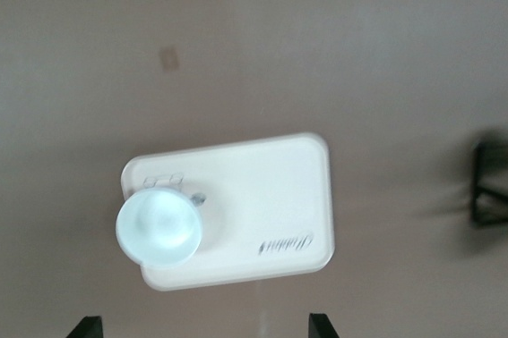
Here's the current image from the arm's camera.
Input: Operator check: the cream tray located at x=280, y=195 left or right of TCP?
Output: right
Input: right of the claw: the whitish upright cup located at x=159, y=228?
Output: no
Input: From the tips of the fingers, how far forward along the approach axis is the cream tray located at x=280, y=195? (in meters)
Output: 0.373
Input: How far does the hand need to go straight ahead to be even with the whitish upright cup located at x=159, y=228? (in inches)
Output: 14.4
